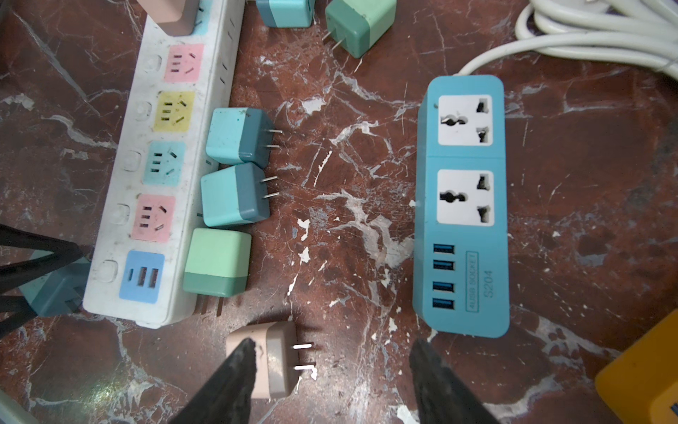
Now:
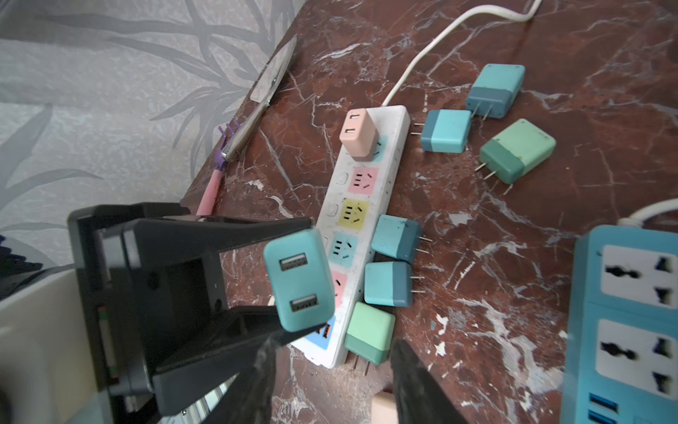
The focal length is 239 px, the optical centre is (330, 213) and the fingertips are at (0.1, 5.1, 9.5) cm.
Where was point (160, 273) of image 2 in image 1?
out of view
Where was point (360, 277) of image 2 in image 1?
[194, 195]
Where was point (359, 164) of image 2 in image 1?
[176, 40]
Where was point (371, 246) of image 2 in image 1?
[206, 151]
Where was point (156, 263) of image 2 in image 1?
out of view
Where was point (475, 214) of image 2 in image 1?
[328, 98]
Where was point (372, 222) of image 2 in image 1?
[203, 118]
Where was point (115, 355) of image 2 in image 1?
out of view
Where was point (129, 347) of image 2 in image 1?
out of view
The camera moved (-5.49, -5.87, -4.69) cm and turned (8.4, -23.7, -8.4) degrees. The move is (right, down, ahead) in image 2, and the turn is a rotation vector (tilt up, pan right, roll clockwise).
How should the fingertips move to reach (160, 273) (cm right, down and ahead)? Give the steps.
In image 1: out of view, so can't triangulate
Depth ≈ 11.7 cm
Right of the camera ≈ -8.3 cm
Down from the camera ≈ 2.7 cm
From the fingertips = (right, down, depth) - fingertips = (-8.3, 2.7, 11.7) - (0.1, 5.1, 9.5) = (-8.4, -2.4, 2.2) cm
Between the fingers? no
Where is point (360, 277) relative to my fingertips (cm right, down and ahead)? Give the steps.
In image 1: (194, 195)
Lens distortion: small, but non-square pixels can throw off triangulation
Depth ≈ 26.6 cm
Right of the camera ≈ 3.3 cm
Down from the camera ≈ 6.6 cm
From the fingertips = (right, down, depth) - fingertips = (3.3, 6.6, 26.6) - (0.1, 5.1, 9.5) = (3.2, 1.5, 17.1) cm
Between the fingers? no
